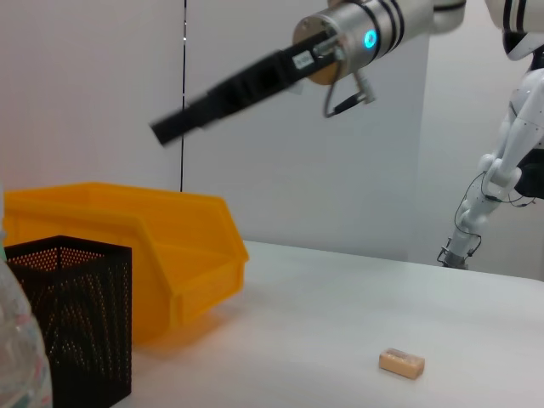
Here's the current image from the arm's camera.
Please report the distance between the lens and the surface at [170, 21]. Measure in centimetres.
82.6 cm.
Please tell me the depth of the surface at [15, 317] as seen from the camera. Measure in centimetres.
17.4 cm.
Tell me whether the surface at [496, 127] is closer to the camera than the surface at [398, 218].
No.
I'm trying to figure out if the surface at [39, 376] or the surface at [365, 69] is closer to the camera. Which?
The surface at [39, 376].
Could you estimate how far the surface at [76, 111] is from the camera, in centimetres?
76.9 cm.
